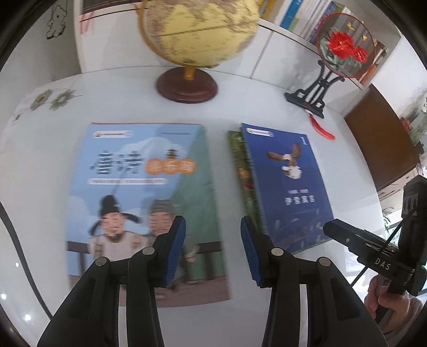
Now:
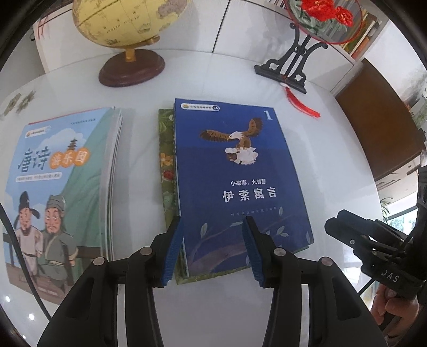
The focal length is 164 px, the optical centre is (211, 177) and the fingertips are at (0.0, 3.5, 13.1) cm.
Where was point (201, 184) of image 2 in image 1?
[272, 192]
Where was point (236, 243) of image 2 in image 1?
[295, 233]
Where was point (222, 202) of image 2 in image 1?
[285, 205]
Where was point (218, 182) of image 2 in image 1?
[281, 190]
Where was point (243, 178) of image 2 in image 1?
[295, 188]
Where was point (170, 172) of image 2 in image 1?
[249, 183]
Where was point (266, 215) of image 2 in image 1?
[310, 214]
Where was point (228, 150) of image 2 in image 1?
[284, 168]
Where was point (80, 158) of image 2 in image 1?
[186, 167]
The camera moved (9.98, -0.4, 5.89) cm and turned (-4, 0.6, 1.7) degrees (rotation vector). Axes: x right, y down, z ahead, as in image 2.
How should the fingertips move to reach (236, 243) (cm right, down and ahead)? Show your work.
Match in image 1: (295, 233)
Lens distortion: too large to triangulate
Estimated depth ≈ 16.1 cm
Right of the camera ≈ 2.5 cm
Down from the camera ≈ 6.9 cm
From the fingertips = (right, down, depth) − fingertips = (2.5, 6.9, 16.1) − (0.0, 3.5, 13.1) = (2.5, 3.4, 3.0) cm
Between the fingers? no
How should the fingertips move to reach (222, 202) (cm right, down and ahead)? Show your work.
Match in image 1: (285, 205)
Lens distortion: too large to triangulate
Estimated depth ≈ 17.5 cm
Right of the camera = (x − centre x) × depth ÷ focal length = (222 − 211) × 17.5 ÷ 164 = 1.2 cm
Down from the camera = (y − centre y) × depth ÷ focal length = (202 − 177) × 17.5 ÷ 164 = 2.7 cm
From the fingertips = (right, down, depth) − fingertips = (1.2, 2.7, 17.5) − (0.0, 3.5, 13.1) = (1.2, -0.8, 4.4) cm
Between the fingers? no
